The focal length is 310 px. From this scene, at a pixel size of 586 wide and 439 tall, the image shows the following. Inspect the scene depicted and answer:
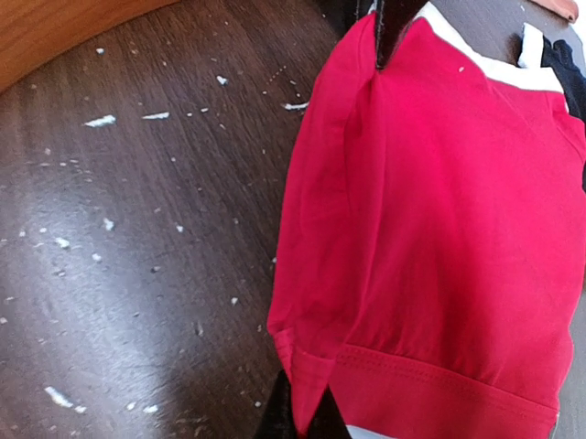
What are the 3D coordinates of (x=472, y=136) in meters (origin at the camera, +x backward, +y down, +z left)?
(-0.125, -0.037, -0.081)

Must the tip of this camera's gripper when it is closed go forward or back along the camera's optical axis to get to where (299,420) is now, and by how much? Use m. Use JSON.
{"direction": "back", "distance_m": 0.027}

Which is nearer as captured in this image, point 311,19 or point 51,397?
point 51,397

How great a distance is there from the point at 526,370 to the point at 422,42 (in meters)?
0.17

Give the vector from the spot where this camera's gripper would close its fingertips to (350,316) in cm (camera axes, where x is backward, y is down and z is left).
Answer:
(-0.7, -2.2, -1.6)

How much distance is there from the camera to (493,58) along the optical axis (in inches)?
6.49

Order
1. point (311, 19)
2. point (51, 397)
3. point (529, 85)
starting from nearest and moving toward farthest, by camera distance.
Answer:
point (51, 397) → point (311, 19) → point (529, 85)

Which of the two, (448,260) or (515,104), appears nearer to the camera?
(448,260)

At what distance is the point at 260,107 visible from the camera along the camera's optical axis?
11.5cm

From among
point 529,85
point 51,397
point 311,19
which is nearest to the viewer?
point 51,397

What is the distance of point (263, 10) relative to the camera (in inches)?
4.87

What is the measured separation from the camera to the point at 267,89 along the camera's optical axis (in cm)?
11.7

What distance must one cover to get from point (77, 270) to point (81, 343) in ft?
0.09

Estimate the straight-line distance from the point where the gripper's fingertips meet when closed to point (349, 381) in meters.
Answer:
0.02

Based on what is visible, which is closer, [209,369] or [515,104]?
[209,369]

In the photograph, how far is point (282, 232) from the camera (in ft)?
0.35

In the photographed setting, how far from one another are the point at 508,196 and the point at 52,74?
0.698 feet

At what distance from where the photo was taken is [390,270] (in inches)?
4.18

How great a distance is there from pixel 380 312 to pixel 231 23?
134 millimetres

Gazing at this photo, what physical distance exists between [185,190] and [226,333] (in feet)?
0.17

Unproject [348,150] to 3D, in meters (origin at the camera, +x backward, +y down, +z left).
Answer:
(-0.106, -0.023, -0.018)

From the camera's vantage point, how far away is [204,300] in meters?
0.10

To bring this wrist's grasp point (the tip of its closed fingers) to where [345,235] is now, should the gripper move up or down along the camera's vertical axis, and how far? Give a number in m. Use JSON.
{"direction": "up", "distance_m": 0.049}

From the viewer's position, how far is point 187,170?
0.10m

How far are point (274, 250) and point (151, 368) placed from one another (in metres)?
0.06

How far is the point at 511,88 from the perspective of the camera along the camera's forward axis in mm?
147

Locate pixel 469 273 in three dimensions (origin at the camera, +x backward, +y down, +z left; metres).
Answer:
(-0.111, 0.023, -0.069)
